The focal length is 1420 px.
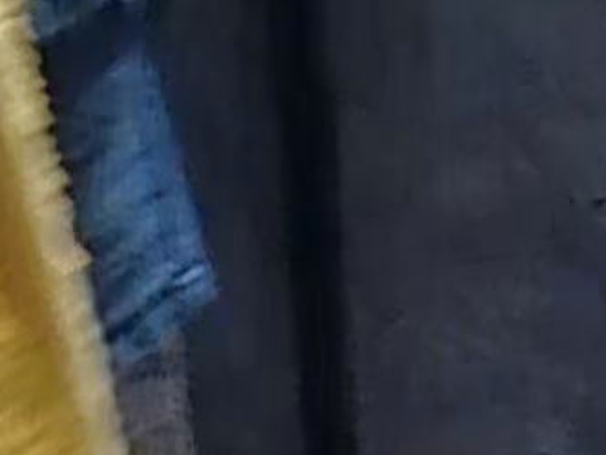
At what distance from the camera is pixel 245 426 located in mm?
1766

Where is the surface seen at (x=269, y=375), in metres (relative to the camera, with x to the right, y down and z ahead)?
(-0.042, 0.181, 1.743)

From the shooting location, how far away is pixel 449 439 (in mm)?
1671

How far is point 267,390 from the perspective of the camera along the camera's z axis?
175.5cm

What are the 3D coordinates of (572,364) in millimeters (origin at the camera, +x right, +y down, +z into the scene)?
(290, 147, 1546)

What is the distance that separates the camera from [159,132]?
345 mm

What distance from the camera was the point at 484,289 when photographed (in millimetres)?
1623

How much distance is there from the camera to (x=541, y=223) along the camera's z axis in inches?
62.94

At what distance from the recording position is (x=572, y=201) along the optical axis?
1.584 meters

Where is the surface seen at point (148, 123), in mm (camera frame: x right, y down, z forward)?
(-37, -25, 339)

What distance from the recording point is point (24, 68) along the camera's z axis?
17.0cm

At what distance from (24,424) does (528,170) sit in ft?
4.561

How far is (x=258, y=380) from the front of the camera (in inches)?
68.93
